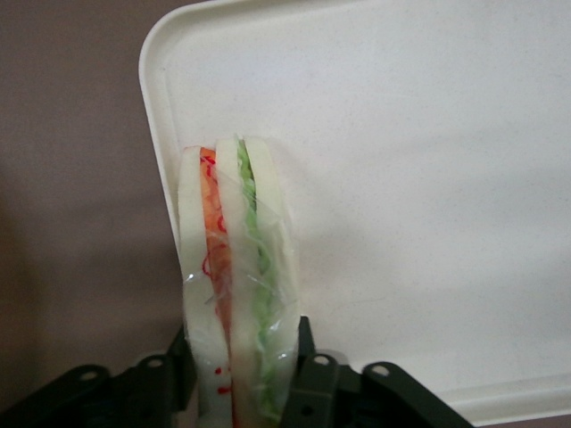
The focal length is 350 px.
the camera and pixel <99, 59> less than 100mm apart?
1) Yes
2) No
2)
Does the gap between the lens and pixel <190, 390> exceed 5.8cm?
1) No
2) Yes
2)
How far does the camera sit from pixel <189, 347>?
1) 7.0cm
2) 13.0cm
2)
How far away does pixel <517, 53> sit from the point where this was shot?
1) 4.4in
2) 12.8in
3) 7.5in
3)
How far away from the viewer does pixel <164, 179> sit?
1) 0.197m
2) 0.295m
1)
